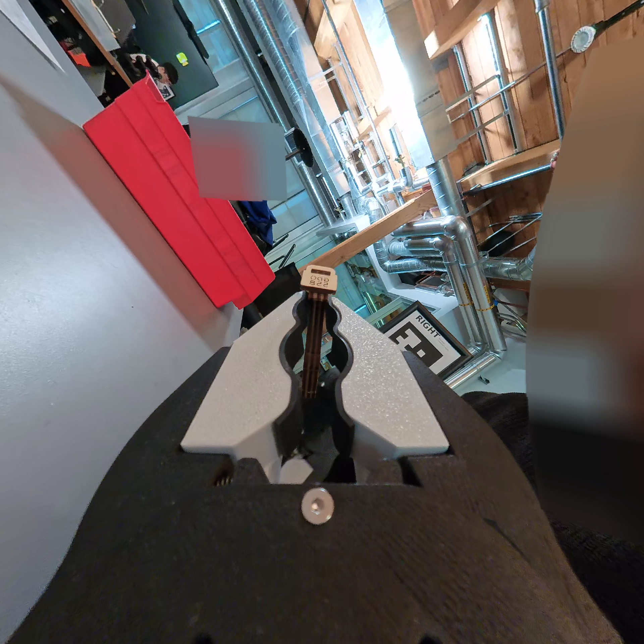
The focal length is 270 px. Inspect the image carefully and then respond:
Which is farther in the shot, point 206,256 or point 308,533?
point 206,256

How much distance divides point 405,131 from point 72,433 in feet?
10.341

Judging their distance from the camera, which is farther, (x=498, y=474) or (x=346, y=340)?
(x=346, y=340)

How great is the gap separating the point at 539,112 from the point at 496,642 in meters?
3.398

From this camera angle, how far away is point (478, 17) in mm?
2163

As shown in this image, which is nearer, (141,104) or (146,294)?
(146,294)

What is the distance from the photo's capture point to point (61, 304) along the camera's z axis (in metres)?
0.138

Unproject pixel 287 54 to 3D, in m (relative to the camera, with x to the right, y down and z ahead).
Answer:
(-0.537, -4.137, 4.179)

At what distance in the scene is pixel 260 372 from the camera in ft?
0.277

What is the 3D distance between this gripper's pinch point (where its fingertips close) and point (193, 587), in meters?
0.126

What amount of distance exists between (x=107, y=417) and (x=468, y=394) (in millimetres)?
441

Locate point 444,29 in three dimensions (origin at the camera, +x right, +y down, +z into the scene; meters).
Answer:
(0.996, -2.368, 2.189)

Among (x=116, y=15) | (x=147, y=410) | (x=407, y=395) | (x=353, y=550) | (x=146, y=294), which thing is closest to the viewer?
(x=353, y=550)

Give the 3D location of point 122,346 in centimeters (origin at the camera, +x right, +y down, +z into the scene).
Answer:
(-12.0, 1.5, 16.3)

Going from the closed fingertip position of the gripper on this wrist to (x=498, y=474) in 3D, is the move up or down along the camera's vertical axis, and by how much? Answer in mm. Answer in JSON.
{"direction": "down", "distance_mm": 48}

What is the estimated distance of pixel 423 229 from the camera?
2891 mm

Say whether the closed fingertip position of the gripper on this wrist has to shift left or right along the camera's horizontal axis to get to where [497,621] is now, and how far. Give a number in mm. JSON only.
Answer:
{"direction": "right", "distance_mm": 25}

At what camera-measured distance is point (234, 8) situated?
4.979 meters

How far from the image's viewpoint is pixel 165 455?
6.2cm

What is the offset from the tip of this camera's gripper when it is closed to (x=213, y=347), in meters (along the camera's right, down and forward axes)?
(-0.123, 0.043, 0.151)

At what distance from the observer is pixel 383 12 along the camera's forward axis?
80.49 inches

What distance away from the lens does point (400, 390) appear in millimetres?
79

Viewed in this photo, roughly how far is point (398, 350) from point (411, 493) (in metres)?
0.049

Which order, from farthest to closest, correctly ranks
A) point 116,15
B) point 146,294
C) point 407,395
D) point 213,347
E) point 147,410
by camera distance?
point 116,15, point 213,347, point 146,294, point 147,410, point 407,395

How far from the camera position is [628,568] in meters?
0.182

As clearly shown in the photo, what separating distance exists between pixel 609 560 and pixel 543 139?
3281 mm
